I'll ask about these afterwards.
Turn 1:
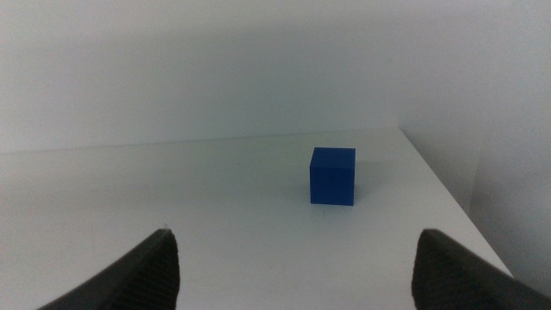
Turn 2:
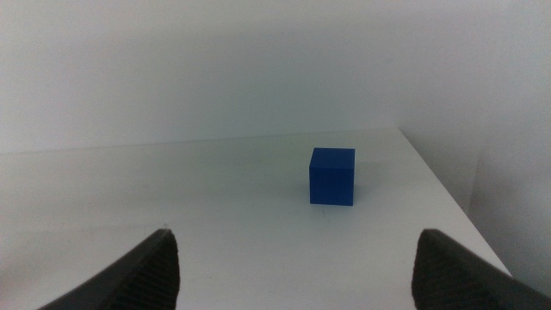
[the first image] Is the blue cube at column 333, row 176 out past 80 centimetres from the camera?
no

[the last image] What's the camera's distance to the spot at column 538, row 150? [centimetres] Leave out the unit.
52

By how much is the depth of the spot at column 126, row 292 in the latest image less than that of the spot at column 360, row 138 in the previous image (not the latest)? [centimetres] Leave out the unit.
55

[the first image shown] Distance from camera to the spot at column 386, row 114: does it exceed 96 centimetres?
no

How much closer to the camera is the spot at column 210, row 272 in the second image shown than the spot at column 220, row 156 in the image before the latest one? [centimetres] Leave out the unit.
23

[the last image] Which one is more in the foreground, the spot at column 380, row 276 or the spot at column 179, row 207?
spot at column 380, row 276

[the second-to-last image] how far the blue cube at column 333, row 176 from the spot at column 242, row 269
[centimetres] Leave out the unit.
15

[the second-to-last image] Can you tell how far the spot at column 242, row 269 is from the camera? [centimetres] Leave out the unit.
37

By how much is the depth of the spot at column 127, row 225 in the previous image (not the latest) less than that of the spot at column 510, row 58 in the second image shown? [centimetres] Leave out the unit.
12

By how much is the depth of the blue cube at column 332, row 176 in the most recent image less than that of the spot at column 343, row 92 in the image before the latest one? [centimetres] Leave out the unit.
18

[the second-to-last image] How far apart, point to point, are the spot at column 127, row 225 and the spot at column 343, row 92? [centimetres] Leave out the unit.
38

